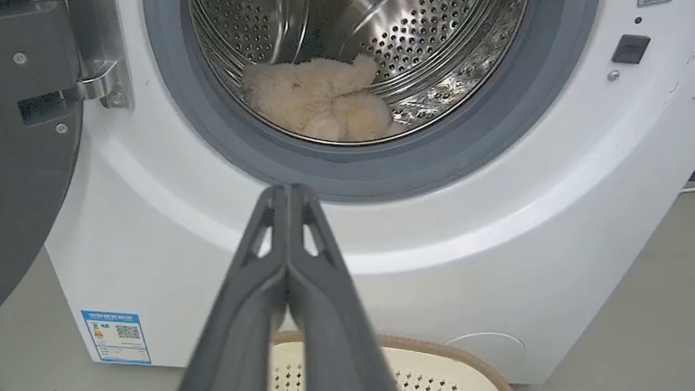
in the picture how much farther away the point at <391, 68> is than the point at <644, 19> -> 37.8 centimetres
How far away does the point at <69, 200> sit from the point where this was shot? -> 39.3 centimetres
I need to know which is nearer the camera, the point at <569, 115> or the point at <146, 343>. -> the point at <569, 115>
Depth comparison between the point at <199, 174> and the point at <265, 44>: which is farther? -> the point at <265, 44>
